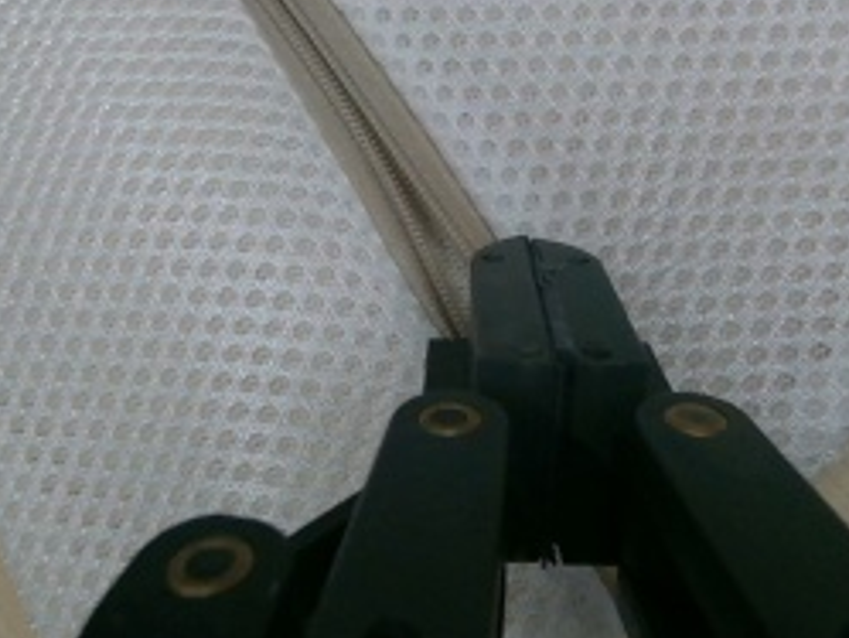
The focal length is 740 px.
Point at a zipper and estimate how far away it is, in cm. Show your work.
Position in the image: (308, 39)
Edge pixels: (302, 94), (370, 53)
Span in the image = √((370 - 302)² + (94 - 53)²) = 79 px
Real span ≈ 1.3 cm
Depth = focal length × real span / span in the image = 740 × 1.3 / 79 = 12.2 cm
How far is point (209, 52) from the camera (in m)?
0.12
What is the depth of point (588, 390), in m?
0.07
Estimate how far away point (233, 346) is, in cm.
11.4
